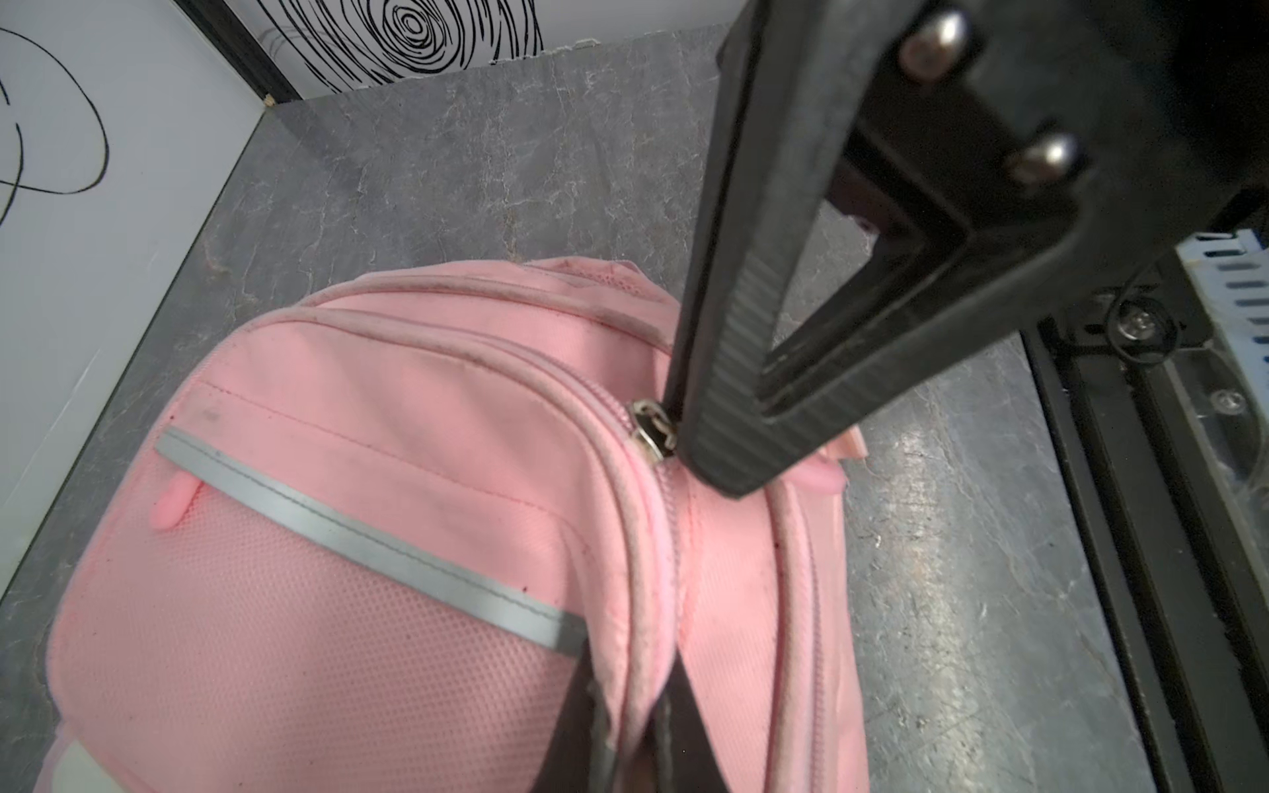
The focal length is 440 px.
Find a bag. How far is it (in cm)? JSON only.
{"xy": [403, 582], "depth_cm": 11.9}
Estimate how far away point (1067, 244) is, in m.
0.062
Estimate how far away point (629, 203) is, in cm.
36.1
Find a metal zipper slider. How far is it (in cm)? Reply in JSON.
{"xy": [654, 433], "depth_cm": 9.2}
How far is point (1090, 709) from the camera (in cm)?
19.5
